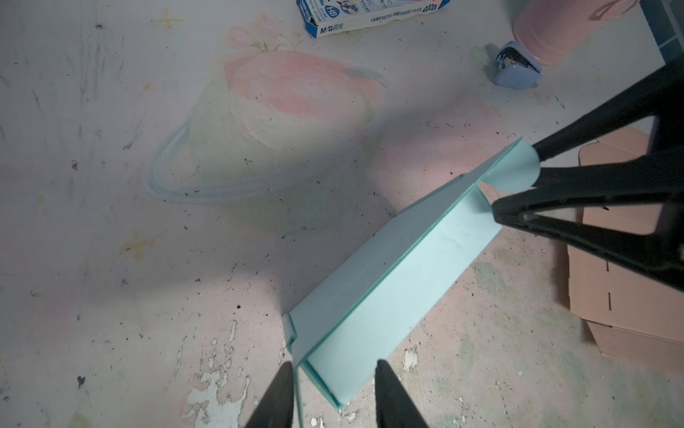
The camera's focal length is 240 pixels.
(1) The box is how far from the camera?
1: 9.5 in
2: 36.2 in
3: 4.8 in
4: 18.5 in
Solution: 3
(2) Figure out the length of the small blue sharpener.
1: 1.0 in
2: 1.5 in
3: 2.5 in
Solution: 3
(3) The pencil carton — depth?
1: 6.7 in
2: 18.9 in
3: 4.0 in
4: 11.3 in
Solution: 4
